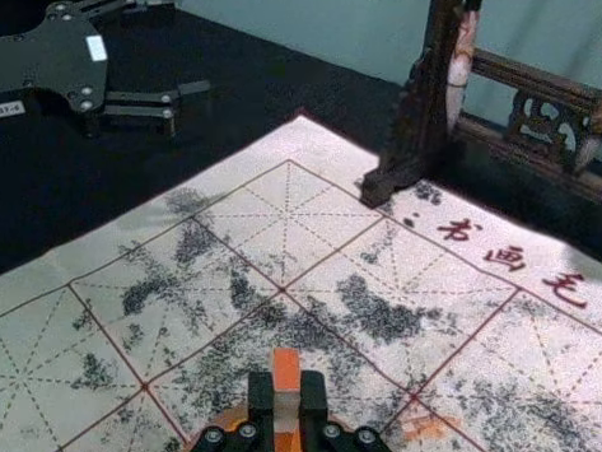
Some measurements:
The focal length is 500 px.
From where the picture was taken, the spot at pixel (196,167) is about 411 millimetres away.
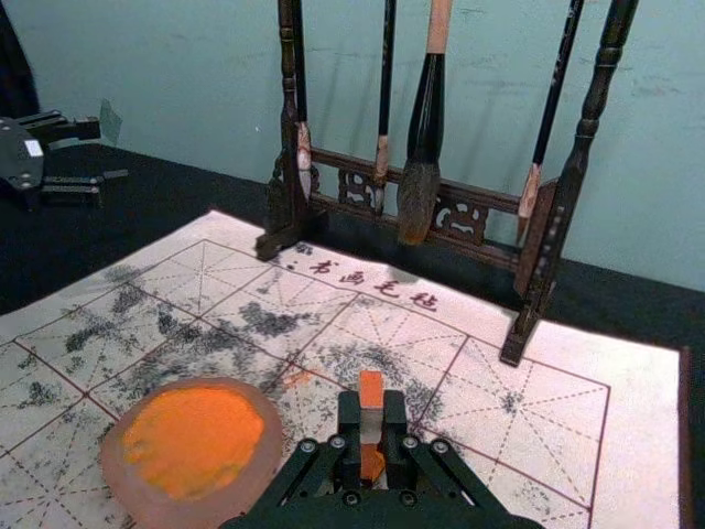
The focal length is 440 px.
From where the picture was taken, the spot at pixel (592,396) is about 289 millimetres away.
